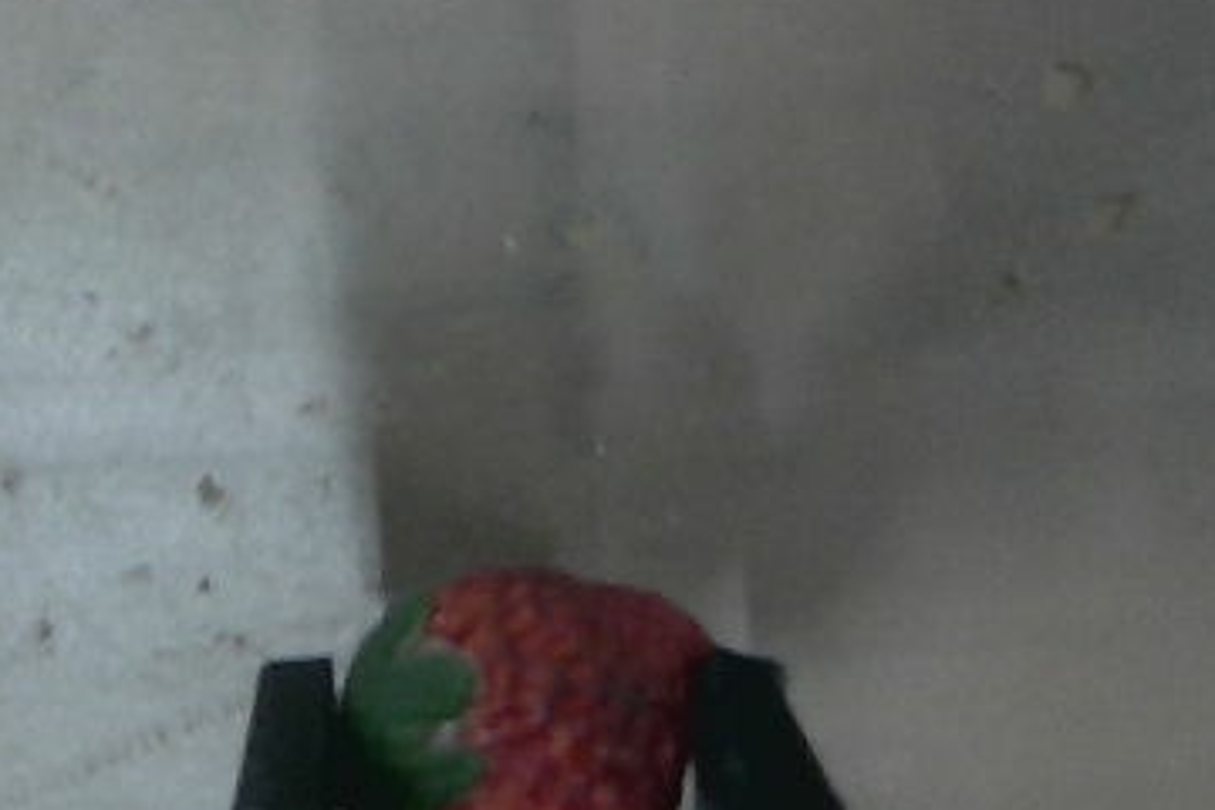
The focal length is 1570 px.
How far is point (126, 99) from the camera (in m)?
0.18
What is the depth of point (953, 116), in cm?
17.8
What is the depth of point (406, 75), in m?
0.18
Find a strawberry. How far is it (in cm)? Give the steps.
Pixel: (514, 707)
Opposite edges: (342, 715), (679, 785)
Size in pixels = sqrt((679 - 342)**2 + (785 - 715)**2) = 344 px
True size ~ 3.3 cm
Depth = focal length * true size / size in pixels = 1570 * 3.3 / 344 = 15.1 cm
